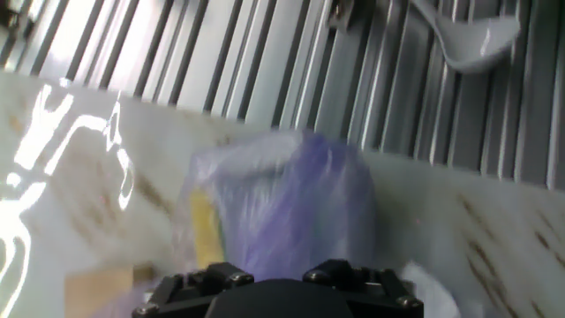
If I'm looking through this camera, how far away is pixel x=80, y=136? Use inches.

16.2 inches.

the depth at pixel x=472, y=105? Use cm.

About 43.5 centimeters.

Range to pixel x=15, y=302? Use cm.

37.1 centimeters.

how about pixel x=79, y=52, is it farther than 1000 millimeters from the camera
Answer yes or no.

No.

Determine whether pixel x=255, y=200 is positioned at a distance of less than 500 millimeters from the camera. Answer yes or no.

Yes.

